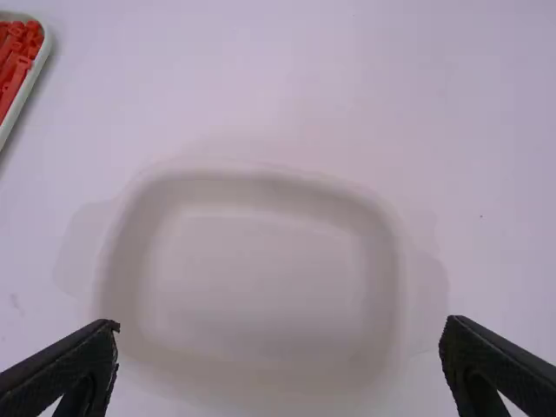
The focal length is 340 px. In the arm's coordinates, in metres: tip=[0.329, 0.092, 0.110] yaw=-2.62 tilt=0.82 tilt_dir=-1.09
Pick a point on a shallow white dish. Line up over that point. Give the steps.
Shallow white dish: at (395, 226)
Going straight down, the gripper lands at: (275, 340)
Error right in the picture ~ 0.078 m
Error up in the picture ~ 0.067 m
Picture right, in the arm's axes = (cos(yaw), sin(yaw)) = (cos(-2.62), sin(-2.62)) = (-0.867, -0.498)
Picture up, in the arm's axes = (-sin(yaw), cos(yaw)) = (0.498, -0.867)
Move = error right * picture right + error up * picture up = 0.078 * (-0.867, -0.498) + 0.067 * (0.498, -0.867) = (-0.034, -0.097) m
New position = tip + move = (0.329, 0.092) + (-0.034, -0.097) = (0.295, -0.005) m
Length of the move = sqrt((-0.034)**2 + (-0.097)**2) = 0.103 m
Lined up before moving (within 0.02 m)? 0.103 >= 0.02, so no
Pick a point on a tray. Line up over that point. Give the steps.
Tray: at (30, 73)
Going straight down, the gripper lands at: (275, 340)
Error right in the picture ~ -0.204 m
Error up in the picture ~ 0.211 m
Picture right, in the arm's axes = (cos(yaw), sin(yaw)) = (cos(-2.62), sin(-2.62)) = (-0.867, -0.498)
Picture up, in the arm's axes = (-sin(yaw), cos(yaw)) = (0.498, -0.867)
Move = error right * picture right + error up * picture up = -0.204 * (-0.867, -0.498) + 0.211 * (0.498, -0.867) = (0.282, -0.081) m
New position = tip + move = (0.329, 0.092) + (0.282, -0.081) = (0.611, 0.011) m
Length of the move = sqrt(0.282**2 + (-0.081)**2) = 0.293 m
Lined up before moving (within 0.02 m)? 0.293 >= 0.02, so no
